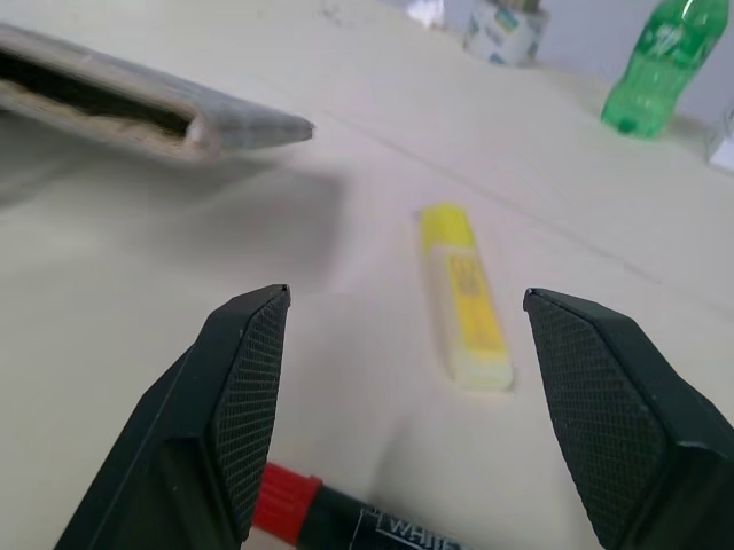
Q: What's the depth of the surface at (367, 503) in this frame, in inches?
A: It's about 5.2 in away.
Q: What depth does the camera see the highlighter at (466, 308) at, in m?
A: About 0.194 m from the camera.
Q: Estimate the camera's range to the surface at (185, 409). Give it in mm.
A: I'd estimate 60 mm.
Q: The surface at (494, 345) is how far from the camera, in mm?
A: It's about 183 mm away.
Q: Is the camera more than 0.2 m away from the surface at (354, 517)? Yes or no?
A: no
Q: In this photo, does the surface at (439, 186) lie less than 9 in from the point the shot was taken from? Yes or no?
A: no
